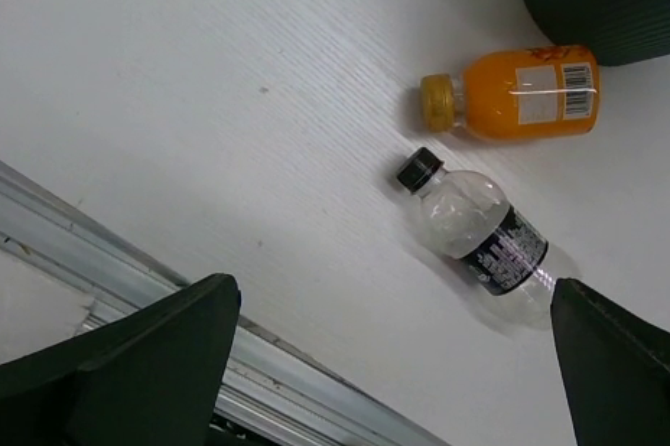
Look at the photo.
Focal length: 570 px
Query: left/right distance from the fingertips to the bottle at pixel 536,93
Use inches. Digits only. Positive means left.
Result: -3.4
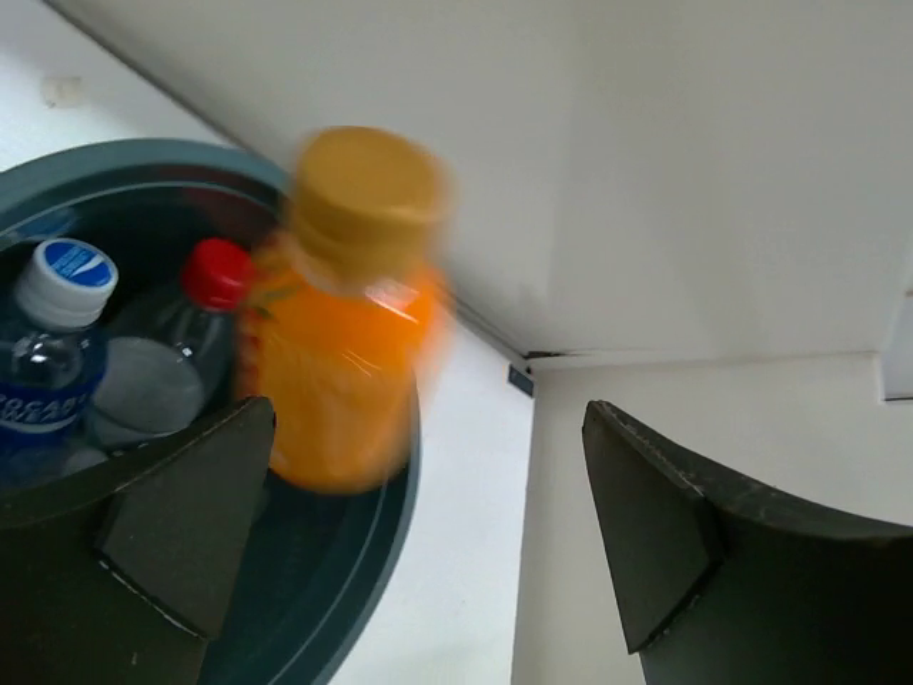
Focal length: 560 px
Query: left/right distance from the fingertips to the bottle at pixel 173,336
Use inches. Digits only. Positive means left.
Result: +4.8
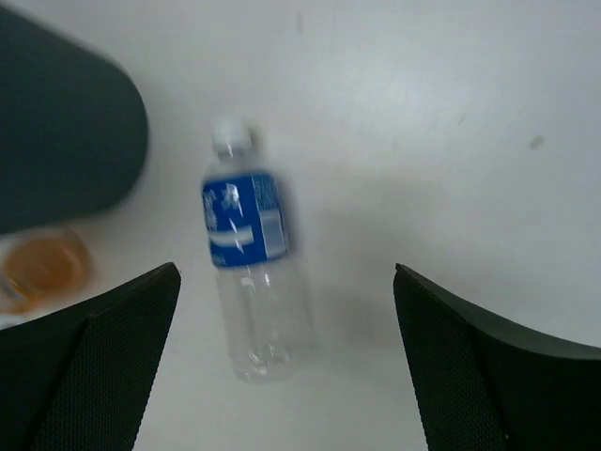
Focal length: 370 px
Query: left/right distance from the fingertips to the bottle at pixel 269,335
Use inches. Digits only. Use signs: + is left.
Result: +0.9
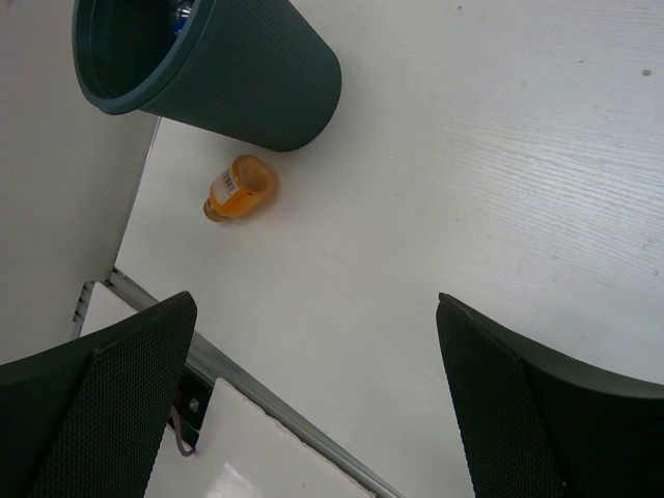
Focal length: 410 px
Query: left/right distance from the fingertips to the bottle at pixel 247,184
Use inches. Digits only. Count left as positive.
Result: +4.3
